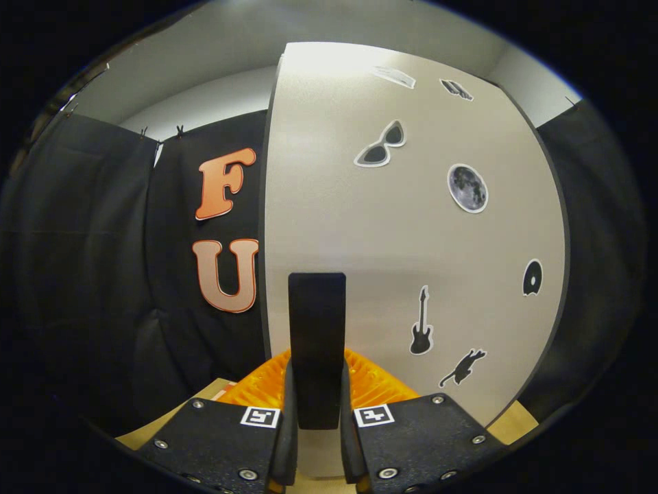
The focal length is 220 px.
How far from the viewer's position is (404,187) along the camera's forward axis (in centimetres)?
15.6

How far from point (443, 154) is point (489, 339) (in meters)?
0.194

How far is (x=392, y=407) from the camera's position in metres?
0.061

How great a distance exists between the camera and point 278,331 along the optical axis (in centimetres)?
15.3

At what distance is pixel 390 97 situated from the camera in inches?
6.27

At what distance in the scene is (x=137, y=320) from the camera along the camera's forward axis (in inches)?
23.96

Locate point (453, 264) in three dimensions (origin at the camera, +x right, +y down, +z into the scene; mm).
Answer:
(97, 14, 155)

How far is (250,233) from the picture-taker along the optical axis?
2.317 feet

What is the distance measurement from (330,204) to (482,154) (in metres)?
0.160

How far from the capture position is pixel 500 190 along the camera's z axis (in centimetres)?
15.6

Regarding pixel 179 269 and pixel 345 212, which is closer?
pixel 345 212

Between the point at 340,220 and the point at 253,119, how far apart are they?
958 millimetres

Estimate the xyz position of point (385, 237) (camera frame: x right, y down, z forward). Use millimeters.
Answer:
(40, -8, 155)

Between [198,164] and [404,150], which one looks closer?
[404,150]

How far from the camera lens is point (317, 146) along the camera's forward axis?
0.517ft

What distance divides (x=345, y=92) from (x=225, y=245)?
686 millimetres

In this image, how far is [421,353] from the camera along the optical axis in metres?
0.152

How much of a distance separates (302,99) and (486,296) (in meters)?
0.255

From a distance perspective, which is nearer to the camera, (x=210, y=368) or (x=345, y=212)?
(x=345, y=212)

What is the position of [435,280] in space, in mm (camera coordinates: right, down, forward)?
(81, 28, 155)

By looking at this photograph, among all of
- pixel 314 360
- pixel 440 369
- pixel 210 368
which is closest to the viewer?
pixel 314 360

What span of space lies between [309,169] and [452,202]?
0.114m

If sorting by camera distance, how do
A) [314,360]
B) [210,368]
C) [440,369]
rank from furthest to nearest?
[210,368], [440,369], [314,360]
